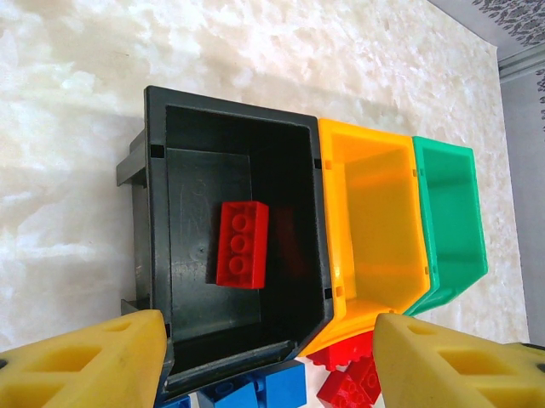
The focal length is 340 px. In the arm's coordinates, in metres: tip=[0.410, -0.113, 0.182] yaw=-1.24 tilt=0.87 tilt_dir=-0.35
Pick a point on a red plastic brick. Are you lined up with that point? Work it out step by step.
Red plastic brick: at (244, 218)
Going straight down, the gripper lands at: (162, 302)
Offset right in the image ~ 0.076 m
Offset up in the image ~ 0.054 m
Image right, in the arm's axes = (cos(yaw), sin(yaw)) = (cos(-1.24), sin(-1.24)) = (0.325, -0.946)
Image up, in the arm's axes = (-sin(yaw), cos(yaw)) = (0.946, 0.325)
Move = offset right * image right + offset up * image up = 0.076 * (0.325, -0.946) + 0.054 * (0.946, 0.325) = (0.076, -0.054) m
New position = tip + move = (0.410, -0.113) + (0.076, -0.054) = (0.486, -0.167) m
Length of the move = sqrt(0.076**2 + (-0.054)**2) = 0.093 m
Lined up (within 0.02 m)? 0.093 >= 0.02, so no
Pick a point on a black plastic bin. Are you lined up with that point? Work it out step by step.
Black plastic bin: at (205, 152)
Going straight down, the gripper lands at: (162, 302)
Offset right in the image ~ 0.053 m
Offset up in the image ~ 0.109 m
Image right, in the arm's axes = (cos(yaw), sin(yaw)) = (cos(-1.24), sin(-1.24)) = (0.325, -0.946)
Image up, in the arm's axes = (-sin(yaw), cos(yaw)) = (0.946, 0.325)
Move = offset right * image right + offset up * image up = 0.053 * (0.325, -0.946) + 0.109 * (0.946, 0.325) = (0.120, -0.015) m
New position = tip + move = (0.410, -0.113) + (0.120, -0.015) = (0.530, -0.128) m
Length of the move = sqrt(0.120**2 + (-0.015)**2) = 0.121 m
Lined up (within 0.02 m)? 0.121 >= 0.02, so no
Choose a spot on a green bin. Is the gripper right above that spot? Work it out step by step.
Green bin: at (447, 174)
Going straight down, the gripper lands at: (162, 302)
Offset right in the image ~ 0.327 m
Offset up in the image ~ 0.126 m
Image right, in the arm's axes = (cos(yaw), sin(yaw)) = (cos(-1.24), sin(-1.24)) = (0.325, -0.946)
Image up, in the arm's axes = (-sin(yaw), cos(yaw)) = (0.946, 0.325)
Move = offset right * image right + offset up * image up = 0.327 * (0.325, -0.946) + 0.126 * (0.946, 0.325) = (0.225, -0.268) m
New position = tip + move = (0.410, -0.113) + (0.225, -0.268) = (0.635, -0.381) m
Length of the move = sqrt(0.225**2 + (-0.268)**2) = 0.350 m
Lined up (within 0.02 m)? 0.350 >= 0.02, so no
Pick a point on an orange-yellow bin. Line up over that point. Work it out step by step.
Orange-yellow bin: at (373, 223)
Going straight down, the gripper lands at: (162, 302)
Offset right in the image ~ 0.223 m
Offset up in the image ~ 0.063 m
Image right, in the arm's axes = (cos(yaw), sin(yaw)) = (cos(-1.24), sin(-1.24)) = (0.325, -0.946)
Image up, in the arm's axes = (-sin(yaw), cos(yaw)) = (0.946, 0.325)
Move = offset right * image right + offset up * image up = 0.223 * (0.325, -0.946) + 0.063 * (0.946, 0.325) = (0.132, -0.190) m
New position = tip + move = (0.410, -0.113) + (0.132, -0.190) = (0.542, -0.303) m
Length of the move = sqrt(0.132**2 + (-0.190)**2) = 0.231 m
Lined up before the move (within 0.02 m)? 0.231 >= 0.02, so no
